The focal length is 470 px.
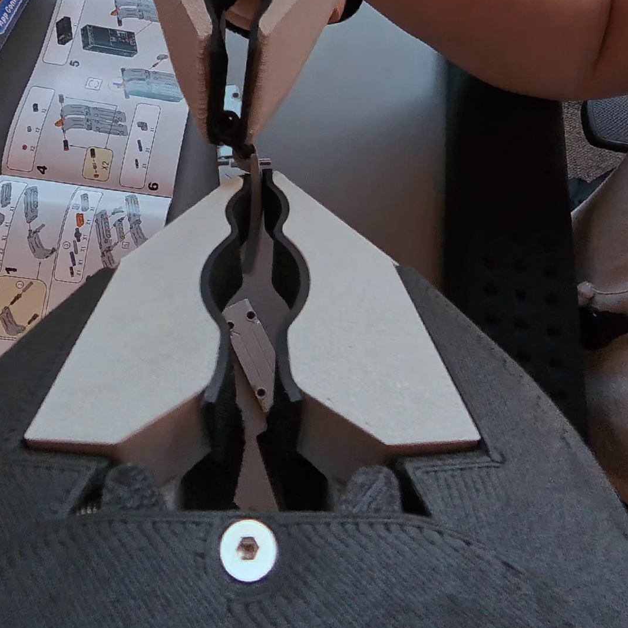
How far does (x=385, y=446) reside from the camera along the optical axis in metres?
0.070

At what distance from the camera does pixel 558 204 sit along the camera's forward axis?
0.378 m

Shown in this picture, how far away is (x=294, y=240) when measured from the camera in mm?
101

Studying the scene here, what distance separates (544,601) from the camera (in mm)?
56

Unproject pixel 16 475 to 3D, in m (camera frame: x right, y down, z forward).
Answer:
(-0.039, 0.020, 0.062)

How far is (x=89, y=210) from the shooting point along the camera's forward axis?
1.000ft

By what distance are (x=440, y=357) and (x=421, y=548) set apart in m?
0.031

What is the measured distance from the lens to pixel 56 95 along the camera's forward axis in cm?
31.6

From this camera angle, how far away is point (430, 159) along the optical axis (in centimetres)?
38.4

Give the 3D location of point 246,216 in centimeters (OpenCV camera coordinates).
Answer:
(-1.8, -2.6, 11.8)

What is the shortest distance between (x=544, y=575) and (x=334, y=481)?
0.033 meters

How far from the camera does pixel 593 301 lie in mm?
385

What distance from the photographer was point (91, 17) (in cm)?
33.3

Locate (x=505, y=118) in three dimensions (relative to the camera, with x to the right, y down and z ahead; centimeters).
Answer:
(15.4, -16.2, 37.9)
